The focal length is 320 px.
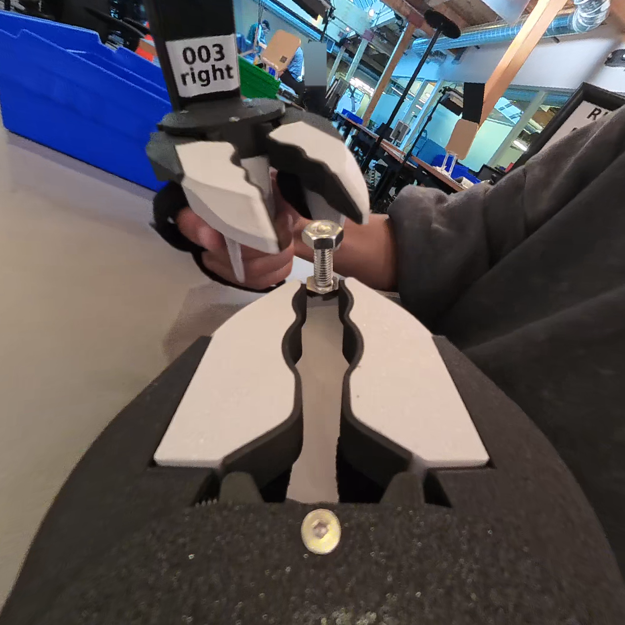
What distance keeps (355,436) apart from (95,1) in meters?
2.58

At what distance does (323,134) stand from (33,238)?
0.783 ft

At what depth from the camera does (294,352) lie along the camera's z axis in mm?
103

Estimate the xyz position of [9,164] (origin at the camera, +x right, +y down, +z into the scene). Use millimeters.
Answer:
(-283, -140, 315)

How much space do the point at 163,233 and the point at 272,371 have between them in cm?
20.8

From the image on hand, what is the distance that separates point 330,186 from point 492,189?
0.30 meters

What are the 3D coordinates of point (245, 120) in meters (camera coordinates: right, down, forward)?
(-0.036, -0.106, 0.179)

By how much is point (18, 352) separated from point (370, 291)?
19.8 centimetres

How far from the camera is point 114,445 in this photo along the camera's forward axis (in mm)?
68

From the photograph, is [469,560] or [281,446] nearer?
[469,560]

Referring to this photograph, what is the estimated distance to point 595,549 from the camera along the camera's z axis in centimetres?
4.9

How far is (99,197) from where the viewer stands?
34.0cm

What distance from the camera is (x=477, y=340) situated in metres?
0.32

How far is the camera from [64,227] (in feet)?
0.92

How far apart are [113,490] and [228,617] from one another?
0.103 feet

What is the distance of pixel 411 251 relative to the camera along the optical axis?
0.35 meters

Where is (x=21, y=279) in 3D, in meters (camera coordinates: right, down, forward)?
(-0.192, -0.022, 0.223)

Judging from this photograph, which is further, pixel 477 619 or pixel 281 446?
pixel 281 446

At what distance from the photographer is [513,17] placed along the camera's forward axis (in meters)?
3.39

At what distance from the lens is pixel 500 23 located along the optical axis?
13.825ft
